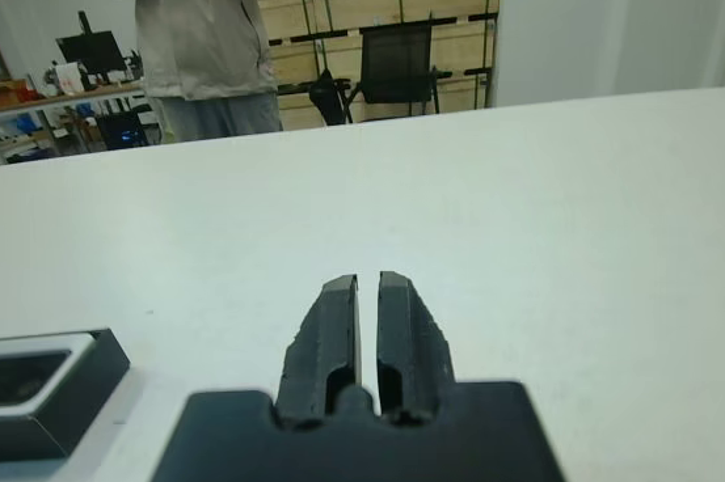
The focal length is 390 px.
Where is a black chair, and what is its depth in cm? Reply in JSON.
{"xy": [397, 68], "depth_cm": 222.6}
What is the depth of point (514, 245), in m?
0.232
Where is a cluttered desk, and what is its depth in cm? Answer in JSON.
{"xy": [66, 101], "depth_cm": 259.0}
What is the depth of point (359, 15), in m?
2.288
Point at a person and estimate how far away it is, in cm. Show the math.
Position in the image: (197, 42)
Endpoints: (141, 56), (265, 32)
Size in pixels = sqrt((265 - 141)**2 + (56 - 32)**2) = 126 px
Real size ~ 38.6 cm
Distance = focal length * real size / size in pixels = 390 * 38.6 / 126 = 119.5 cm
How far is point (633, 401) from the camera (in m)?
0.129
